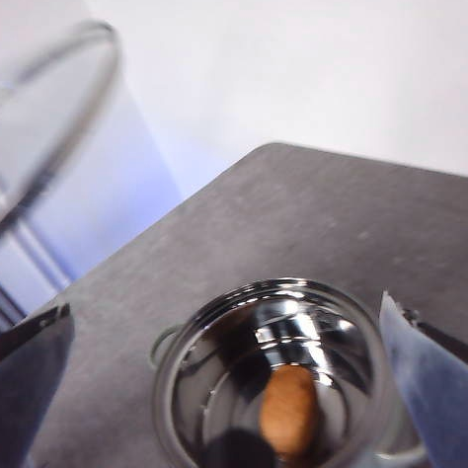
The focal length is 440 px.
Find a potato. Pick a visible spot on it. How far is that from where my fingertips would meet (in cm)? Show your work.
Where the fingertips would meet: pixel (230, 315), depth ≈ 13.4 cm
Potato: pixel (290, 409), depth ≈ 42.0 cm
Forward = object depth - fingertip depth = 42.0 - 13.4 = 28.6 cm
Right of the fingertips ≈ 5.6 cm
Down from the fingertips ≈ 14.3 cm
Straight-line distance = √(forward² + right² + down²) = √(28.6² + 5.6² + 14.3²) = 32.5 cm
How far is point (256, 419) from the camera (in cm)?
52.4
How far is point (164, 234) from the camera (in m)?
0.928
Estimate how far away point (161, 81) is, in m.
1.348
